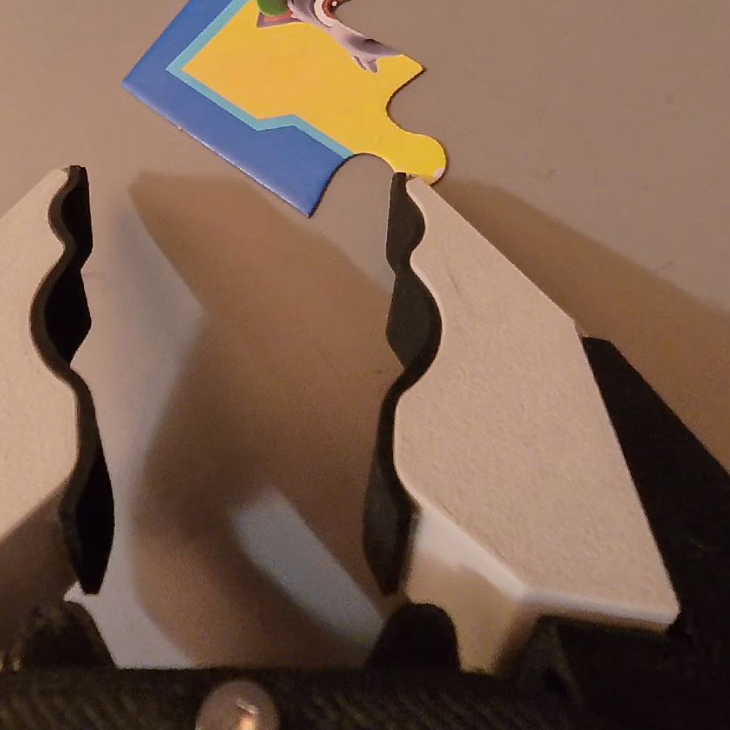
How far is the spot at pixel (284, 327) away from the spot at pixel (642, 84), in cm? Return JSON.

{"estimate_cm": 9.4}

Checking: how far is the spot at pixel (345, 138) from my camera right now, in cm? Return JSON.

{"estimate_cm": 15.3}

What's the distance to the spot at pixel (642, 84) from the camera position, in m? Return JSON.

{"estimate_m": 0.156}

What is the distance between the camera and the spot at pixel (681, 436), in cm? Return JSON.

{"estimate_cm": 8.7}

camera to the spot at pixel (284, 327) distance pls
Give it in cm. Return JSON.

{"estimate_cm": 15.0}

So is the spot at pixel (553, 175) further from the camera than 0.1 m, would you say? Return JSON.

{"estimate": true}

